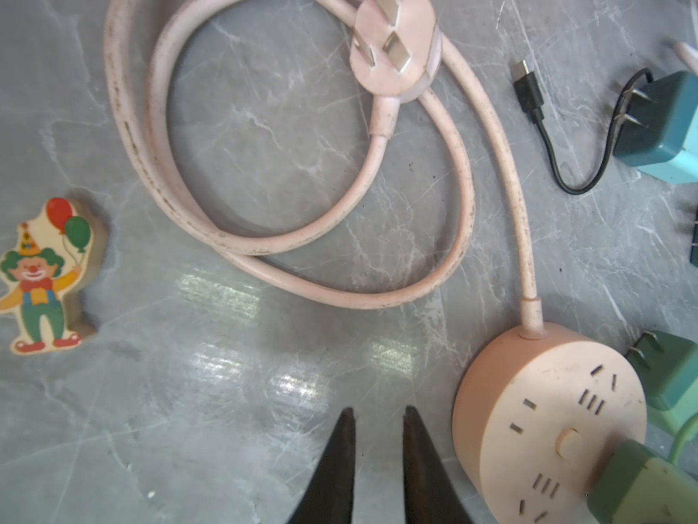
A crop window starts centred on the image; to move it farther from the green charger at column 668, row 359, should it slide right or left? left
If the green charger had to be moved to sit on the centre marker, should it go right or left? left
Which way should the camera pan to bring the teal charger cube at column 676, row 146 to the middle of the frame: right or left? right
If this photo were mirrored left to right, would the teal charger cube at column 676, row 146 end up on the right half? no
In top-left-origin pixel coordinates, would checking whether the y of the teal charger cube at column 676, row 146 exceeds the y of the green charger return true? no
